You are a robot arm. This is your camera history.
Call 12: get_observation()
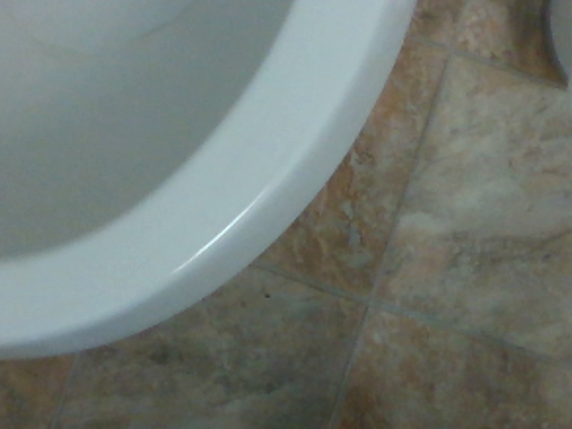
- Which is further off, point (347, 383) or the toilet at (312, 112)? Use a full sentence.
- Checking point (347, 383) against the toilet at (312, 112), the farther from the camera turns out to be point (347, 383).
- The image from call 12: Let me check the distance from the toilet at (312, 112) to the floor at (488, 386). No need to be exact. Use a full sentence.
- In the real scene, the toilet at (312, 112) and the floor at (488, 386) are separated by 42 cm, point to point.
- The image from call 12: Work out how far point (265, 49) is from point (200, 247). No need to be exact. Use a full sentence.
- Measured in 3D, the distance from point (265, 49) to point (200, 247) is 9 cm.
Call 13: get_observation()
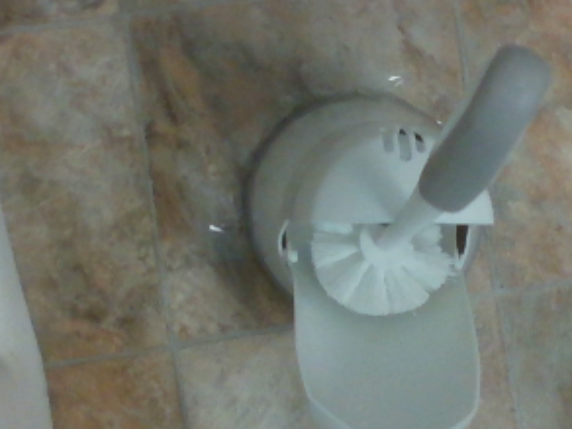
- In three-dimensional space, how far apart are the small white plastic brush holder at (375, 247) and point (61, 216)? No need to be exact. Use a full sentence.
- The direct distance between the small white plastic brush holder at (375, 247) and point (61, 216) works out to 21 cm.
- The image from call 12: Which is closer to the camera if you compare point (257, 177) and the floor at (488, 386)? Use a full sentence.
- Between the floor at (488, 386) and point (257, 177), the nearer to the camera turns out to be point (257, 177).
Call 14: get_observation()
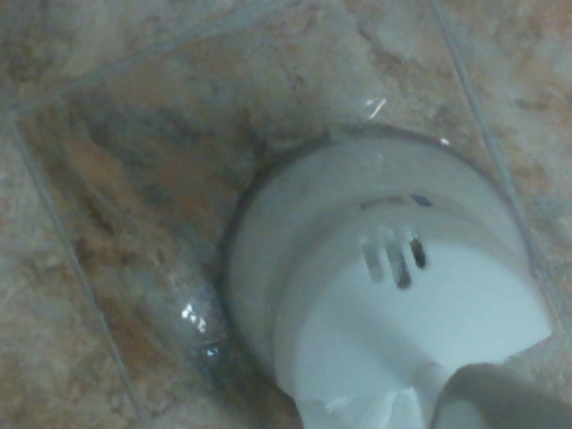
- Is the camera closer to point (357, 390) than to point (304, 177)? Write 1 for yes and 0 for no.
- 1
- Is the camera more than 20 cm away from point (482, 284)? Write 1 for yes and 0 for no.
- 1
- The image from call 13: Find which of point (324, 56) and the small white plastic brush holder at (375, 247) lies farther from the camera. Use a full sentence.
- Of point (324, 56) and the small white plastic brush holder at (375, 247), the one with the larger depth is point (324, 56).
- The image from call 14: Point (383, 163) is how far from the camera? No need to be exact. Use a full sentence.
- Along the camera's viewing axis, point (383, 163) is 49 cm out.
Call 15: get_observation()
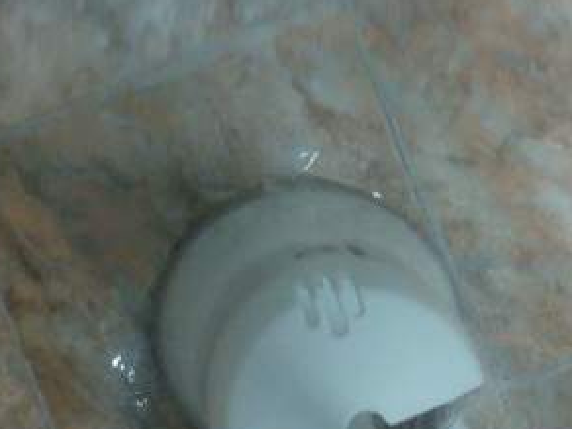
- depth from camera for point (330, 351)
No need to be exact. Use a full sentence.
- Point (330, 351) appears at a camera distance of 37 cm.
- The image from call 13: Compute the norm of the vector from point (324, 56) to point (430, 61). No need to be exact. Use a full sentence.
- A string stretched from point (324, 56) to point (430, 61) would measure 6 cm.
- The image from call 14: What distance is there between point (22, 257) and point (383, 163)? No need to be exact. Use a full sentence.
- The actual distance between point (22, 257) and point (383, 163) is close to 17 cm.
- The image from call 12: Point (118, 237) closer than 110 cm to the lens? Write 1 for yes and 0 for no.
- 1
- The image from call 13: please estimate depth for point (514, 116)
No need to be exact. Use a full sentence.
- The depth of point (514, 116) is 32 cm.
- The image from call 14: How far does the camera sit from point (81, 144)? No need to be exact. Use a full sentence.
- By my estimate, point (81, 144) is 54 cm from the camera.
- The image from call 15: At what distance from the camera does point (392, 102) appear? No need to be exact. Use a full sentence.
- Seen from the camera, point (392, 102) lies at a depth of 54 cm.
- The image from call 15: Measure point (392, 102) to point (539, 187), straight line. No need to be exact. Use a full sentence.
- Point (392, 102) and point (539, 187) sit about 8 cm from each other.
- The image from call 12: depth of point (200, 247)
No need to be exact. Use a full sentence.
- The depth of point (200, 247) is 52 cm.
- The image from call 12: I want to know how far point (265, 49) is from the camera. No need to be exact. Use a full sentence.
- The z-distance from the camera to point (265, 49) is 53 cm.
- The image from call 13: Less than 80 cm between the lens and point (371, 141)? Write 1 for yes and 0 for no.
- 1
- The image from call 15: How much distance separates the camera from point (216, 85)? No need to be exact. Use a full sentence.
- From where the picture was taken, point (216, 85) is about 54 cm away.
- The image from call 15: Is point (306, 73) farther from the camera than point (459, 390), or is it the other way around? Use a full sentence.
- In terms of distance to the camera, between point (306, 73) and point (459, 390) the larger belongs to point (306, 73).
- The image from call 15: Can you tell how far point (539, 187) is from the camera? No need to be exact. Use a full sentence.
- Measured from the camera, point (539, 187) is 55 cm away.
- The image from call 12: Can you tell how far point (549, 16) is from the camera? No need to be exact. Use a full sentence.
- Looking through the camera, point (549, 16) is about 87 cm away.
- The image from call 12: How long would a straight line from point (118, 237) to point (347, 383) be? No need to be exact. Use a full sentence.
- Point (347, 383) lies at a distance from point (118, 237) of about 40 cm.
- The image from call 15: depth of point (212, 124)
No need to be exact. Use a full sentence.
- Point (212, 124) appears at a camera distance of 54 cm.
